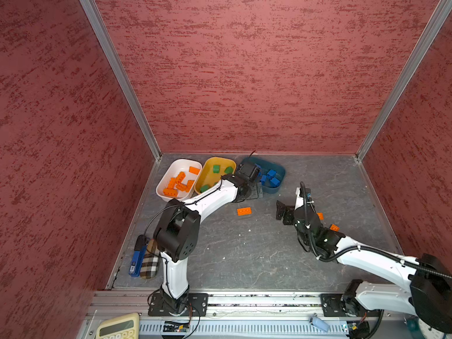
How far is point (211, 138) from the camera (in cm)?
118.2
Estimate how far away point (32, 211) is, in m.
0.554
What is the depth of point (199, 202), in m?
0.550
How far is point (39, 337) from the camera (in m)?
0.577
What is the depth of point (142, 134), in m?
1.127
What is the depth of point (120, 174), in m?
0.919
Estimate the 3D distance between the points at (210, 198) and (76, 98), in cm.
56.1
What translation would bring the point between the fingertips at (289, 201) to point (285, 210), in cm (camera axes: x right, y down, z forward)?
-3.0, 1.9, -8.7
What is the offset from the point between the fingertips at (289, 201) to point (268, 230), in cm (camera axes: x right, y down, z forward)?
-7.4, 14.3, 10.6
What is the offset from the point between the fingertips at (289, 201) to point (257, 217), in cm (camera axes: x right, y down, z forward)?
-12.1, 9.0, 15.0
